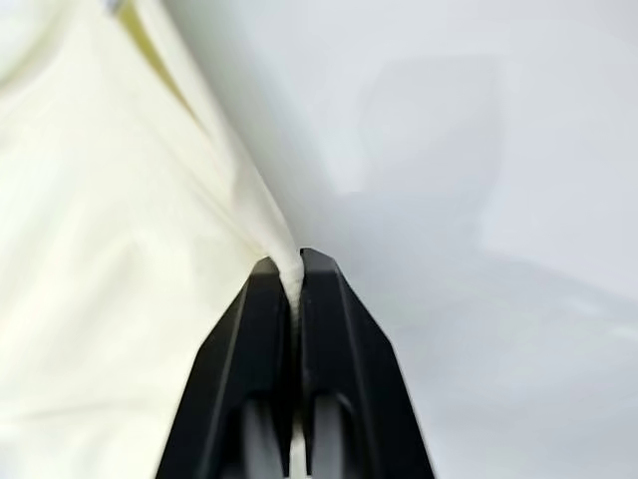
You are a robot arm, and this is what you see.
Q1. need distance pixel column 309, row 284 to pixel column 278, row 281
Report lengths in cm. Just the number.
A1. 0.7

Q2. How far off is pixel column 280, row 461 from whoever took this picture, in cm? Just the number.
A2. 6.3

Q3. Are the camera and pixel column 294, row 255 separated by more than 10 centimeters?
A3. No.

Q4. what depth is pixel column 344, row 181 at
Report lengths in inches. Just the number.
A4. 3.8

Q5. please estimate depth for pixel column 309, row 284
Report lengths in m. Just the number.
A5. 0.068

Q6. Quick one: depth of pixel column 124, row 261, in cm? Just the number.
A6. 11.3

